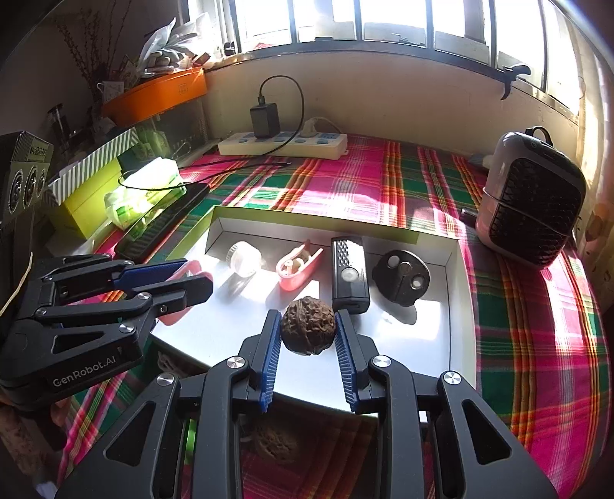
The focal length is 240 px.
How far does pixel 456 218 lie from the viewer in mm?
248

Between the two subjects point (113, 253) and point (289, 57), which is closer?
point (113, 253)

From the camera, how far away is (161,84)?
307 millimetres

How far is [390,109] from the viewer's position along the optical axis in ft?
1.28

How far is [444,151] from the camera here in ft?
1.31

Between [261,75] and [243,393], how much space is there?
578 millimetres

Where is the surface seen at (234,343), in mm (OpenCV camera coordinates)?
(-53, 65, 164)

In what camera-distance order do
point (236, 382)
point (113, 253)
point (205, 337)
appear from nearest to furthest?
point (236, 382)
point (205, 337)
point (113, 253)

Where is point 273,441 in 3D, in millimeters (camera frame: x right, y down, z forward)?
(-17, 97, 96)

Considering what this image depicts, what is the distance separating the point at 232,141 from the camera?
1.416 feet

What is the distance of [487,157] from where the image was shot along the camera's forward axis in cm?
31.5

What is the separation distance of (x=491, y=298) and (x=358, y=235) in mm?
143

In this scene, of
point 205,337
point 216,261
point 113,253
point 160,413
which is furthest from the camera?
point 113,253

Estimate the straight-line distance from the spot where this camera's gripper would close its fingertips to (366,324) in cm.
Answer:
6.0

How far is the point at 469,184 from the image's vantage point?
0.31 metres

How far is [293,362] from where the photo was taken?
0.15 meters

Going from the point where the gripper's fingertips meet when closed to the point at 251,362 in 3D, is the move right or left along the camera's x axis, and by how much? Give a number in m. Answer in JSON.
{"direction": "left", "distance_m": 0.021}

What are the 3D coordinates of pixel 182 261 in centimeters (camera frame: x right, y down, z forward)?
(-8.6, 0.3, 15.1)

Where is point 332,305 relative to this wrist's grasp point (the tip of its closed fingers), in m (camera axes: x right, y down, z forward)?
(0.018, -0.002, 0.036)

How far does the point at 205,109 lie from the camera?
1.620ft

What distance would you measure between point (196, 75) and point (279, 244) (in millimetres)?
477

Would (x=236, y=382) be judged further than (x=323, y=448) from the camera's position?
No

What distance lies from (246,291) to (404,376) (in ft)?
0.51

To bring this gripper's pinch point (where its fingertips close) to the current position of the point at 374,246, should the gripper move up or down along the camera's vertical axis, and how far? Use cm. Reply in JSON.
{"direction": "up", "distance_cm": 4.7}

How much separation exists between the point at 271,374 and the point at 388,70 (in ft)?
1.67

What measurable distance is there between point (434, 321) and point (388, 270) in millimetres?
56

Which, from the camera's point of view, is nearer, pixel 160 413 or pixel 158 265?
pixel 160 413
